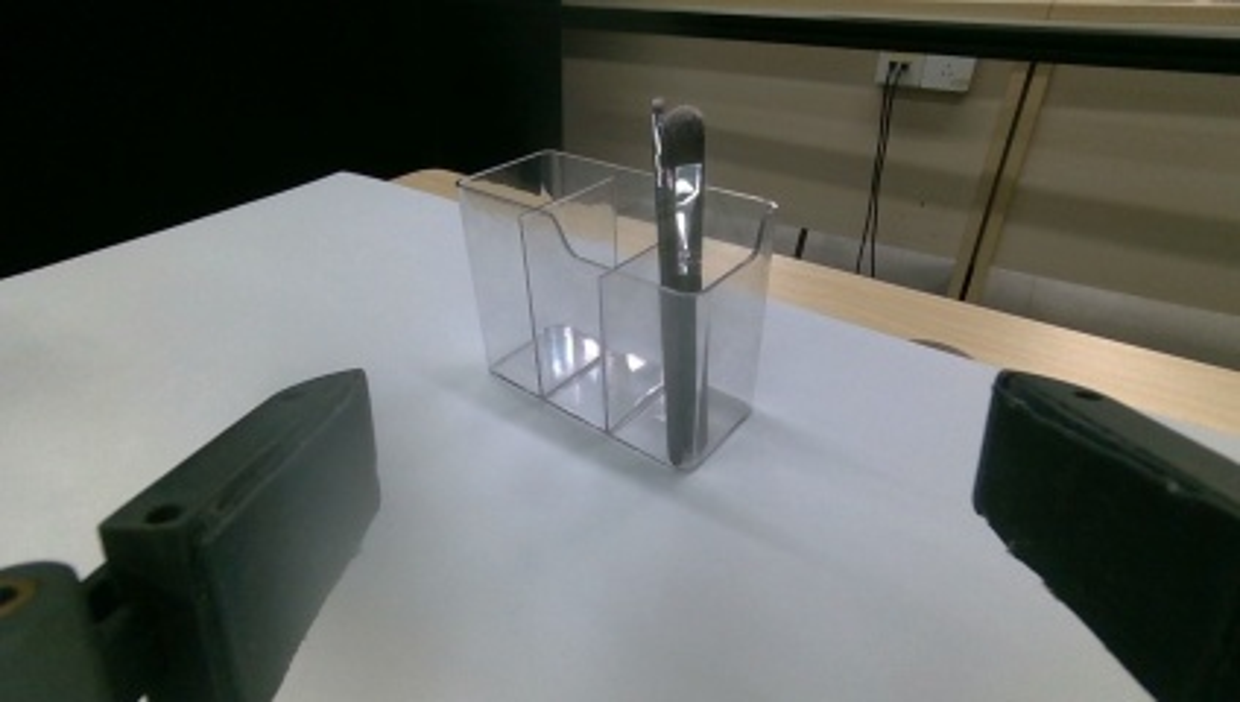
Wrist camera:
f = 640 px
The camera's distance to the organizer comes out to 26.6 centimetres.
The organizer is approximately 13.3 centimetres in width.
